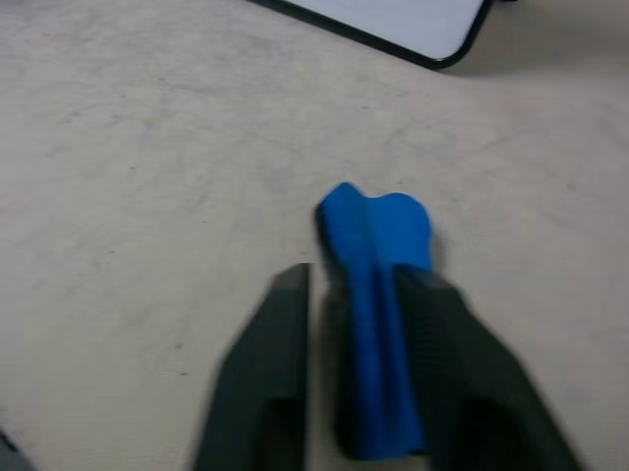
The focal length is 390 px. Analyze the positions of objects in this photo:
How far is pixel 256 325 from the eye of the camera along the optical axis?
2.85 inches

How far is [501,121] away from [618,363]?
10.5 cm

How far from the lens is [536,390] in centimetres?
6.3

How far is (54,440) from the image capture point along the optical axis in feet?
0.289

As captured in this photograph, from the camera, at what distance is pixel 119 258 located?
0.380 ft

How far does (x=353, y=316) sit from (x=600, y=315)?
8.2 centimetres

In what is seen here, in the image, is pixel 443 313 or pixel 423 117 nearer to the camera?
pixel 443 313

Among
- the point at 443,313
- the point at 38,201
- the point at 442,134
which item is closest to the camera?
the point at 443,313

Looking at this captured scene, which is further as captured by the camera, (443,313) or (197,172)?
(197,172)

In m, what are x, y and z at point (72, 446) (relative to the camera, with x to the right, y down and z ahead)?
(-0.054, 0.049, 0.088)

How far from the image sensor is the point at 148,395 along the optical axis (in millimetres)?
95

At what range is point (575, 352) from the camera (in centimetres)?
11.1

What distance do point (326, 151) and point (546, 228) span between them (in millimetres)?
85

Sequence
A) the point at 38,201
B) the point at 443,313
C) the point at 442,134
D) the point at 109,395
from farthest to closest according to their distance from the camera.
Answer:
the point at 442,134, the point at 38,201, the point at 109,395, the point at 443,313

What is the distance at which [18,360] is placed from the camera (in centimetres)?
9.7

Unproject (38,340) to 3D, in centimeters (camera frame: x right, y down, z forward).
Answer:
(-7.1, 2.8, 10.1)

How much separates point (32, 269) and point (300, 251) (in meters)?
0.078

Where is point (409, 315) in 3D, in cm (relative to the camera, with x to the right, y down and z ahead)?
(2.2, 1.8, 8.6)

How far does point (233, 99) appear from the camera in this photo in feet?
0.521

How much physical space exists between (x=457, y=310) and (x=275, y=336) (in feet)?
0.115

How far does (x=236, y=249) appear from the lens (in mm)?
121

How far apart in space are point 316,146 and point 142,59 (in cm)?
9.0

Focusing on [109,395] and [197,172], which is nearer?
[109,395]
